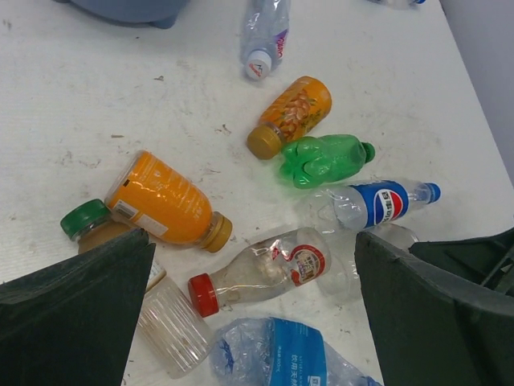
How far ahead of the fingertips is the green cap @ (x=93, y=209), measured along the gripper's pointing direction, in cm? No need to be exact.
Roughly 10 cm ahead of the tips.

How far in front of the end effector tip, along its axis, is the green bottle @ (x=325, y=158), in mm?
The green bottle @ (x=325, y=158): 208 mm.

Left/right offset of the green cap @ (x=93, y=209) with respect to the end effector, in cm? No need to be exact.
Something like 14 cm to the left.

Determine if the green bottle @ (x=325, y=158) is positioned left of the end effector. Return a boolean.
False

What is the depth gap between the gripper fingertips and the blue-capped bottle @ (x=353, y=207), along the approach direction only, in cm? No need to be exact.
17 cm ahead.

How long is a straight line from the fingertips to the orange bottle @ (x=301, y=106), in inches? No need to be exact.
The fingertips are 12 in from the orange bottle @ (x=301, y=106).

